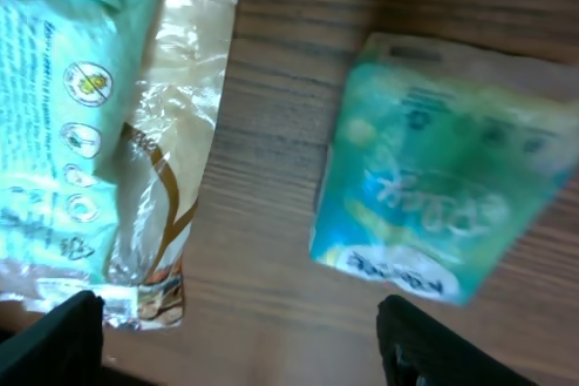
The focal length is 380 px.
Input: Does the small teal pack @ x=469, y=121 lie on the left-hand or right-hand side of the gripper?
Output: Easy: right.
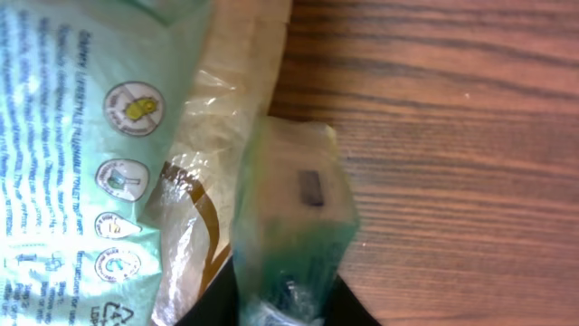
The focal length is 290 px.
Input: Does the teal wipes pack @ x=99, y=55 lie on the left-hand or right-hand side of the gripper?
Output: Easy: left.
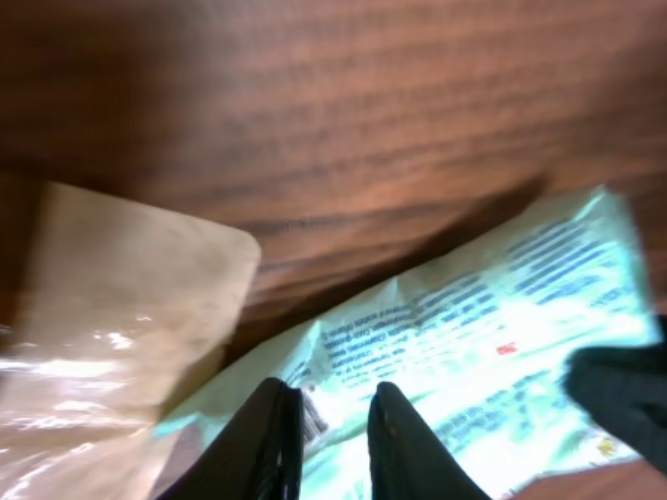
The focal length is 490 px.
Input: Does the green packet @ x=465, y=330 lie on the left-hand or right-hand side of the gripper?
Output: Easy: right.
